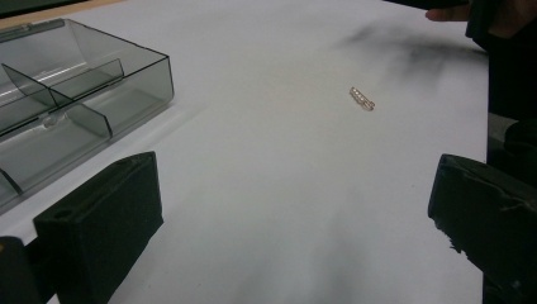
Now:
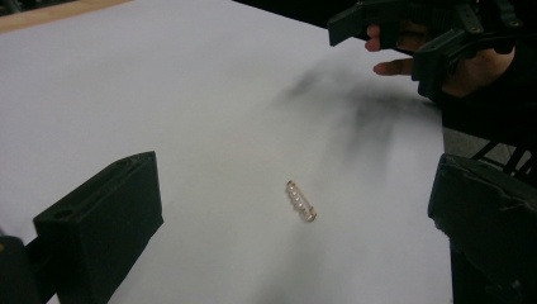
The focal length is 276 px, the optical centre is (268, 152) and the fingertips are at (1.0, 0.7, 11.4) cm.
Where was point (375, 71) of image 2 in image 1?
[427, 17]
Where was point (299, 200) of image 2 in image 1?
[361, 97]
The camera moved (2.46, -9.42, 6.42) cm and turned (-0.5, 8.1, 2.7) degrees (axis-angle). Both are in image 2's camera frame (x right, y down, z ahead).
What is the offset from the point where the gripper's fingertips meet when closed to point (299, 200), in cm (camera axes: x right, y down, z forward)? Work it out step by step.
Same point in image 1: (361, 97)
Lens distortion: small
Without the rotation = (361, 97) rotated by (0.5, -8.1, -2.7) degrees = (317, 93)
Disparity in y = 93 - 200 = -107 px
Pixels from centre = 93 - 152 = -59 px
Depth = (focal length * move down - pixels from centre * move ahead) / disparity = (276 * (-9.42) - (-59) * 6.42) / (-107) = (-2599.92 - (-378.78)) / (-107) = -2221.14 / (-107) = 20.8 cm
Right of the camera = (x - centre x) * depth / focal length = (299 - 268) * 20.8 / 276 = 2.3 cm
Down from the camera = (y - centre y) * depth / focal length = (200 - 152) * 20.8 / 276 = 3.6 cm
Offset = (right, down, depth) - fingertips = (2.3, 3.6, 20.8) - (1.0, 0.7, 11.4) = (1.3, 2.9, 9.4) cm
Between the fingers? no
